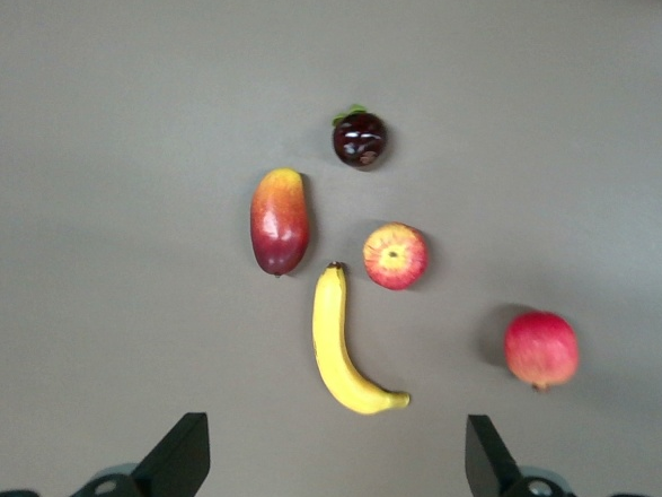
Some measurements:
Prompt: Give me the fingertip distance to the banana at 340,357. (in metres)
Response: 0.349 m

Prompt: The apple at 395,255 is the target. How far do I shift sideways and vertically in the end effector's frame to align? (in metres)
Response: right by 0.042 m / up by 0.053 m

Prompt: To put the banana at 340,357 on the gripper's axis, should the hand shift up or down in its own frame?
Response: down

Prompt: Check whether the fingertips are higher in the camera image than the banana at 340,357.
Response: no

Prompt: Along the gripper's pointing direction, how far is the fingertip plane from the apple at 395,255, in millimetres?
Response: 298 mm

